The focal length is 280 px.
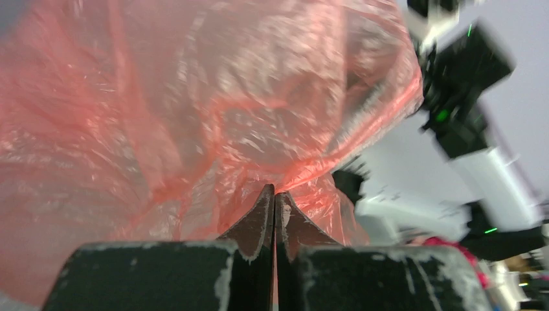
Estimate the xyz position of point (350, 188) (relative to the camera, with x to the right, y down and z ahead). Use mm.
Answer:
(148, 67, 577)

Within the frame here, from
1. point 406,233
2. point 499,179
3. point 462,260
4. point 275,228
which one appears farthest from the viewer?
point 406,233

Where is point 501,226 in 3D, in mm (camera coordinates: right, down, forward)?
(365, 115, 454)

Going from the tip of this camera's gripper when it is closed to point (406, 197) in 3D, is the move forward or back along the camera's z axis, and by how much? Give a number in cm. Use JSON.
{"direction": "forward", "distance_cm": 41.0}

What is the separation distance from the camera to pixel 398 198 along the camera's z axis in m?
0.556

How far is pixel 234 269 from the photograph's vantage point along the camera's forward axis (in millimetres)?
36

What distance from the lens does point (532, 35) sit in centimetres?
55.7

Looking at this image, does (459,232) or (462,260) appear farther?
(459,232)

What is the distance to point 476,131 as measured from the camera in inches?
14.16

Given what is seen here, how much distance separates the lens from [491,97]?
0.625 m

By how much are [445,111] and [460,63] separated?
0.062m

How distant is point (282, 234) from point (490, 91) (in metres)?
0.736

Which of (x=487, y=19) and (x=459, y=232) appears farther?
(x=487, y=19)

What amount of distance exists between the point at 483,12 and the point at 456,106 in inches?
15.13

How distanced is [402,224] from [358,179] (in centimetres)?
12.1

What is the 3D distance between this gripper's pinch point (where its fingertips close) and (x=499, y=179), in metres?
0.418

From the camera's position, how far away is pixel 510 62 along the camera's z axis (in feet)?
1.015

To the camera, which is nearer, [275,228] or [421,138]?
[275,228]

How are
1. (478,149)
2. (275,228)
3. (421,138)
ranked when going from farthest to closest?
(421,138), (478,149), (275,228)

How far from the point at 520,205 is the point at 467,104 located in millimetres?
208

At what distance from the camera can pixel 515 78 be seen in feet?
1.942

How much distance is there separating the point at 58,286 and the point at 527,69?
0.795 m

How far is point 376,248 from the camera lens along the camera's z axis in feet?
0.107

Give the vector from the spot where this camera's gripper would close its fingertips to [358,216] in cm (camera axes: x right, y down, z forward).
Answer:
(16.7, 10.6, 42.7)

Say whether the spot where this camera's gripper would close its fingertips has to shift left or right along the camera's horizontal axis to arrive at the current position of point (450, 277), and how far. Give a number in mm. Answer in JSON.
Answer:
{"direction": "right", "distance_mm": 21}

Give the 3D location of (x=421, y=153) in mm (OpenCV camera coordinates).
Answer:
(366, -7, 716)

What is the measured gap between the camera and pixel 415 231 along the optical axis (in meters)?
0.542
